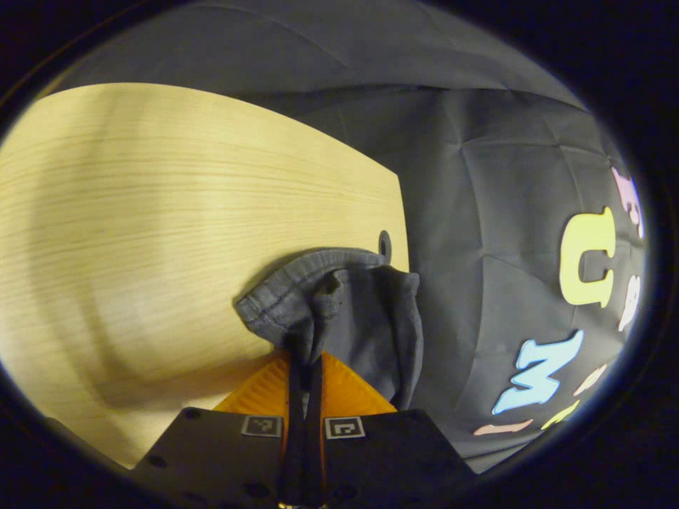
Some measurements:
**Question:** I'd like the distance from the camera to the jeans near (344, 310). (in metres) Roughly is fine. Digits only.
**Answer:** 0.20

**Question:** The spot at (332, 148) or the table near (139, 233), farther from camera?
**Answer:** spot at (332, 148)

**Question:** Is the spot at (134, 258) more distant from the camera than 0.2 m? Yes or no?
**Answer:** No.

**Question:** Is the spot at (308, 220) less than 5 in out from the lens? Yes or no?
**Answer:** No.

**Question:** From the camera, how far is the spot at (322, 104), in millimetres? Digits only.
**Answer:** 810

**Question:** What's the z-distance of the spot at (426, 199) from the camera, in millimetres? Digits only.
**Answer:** 688

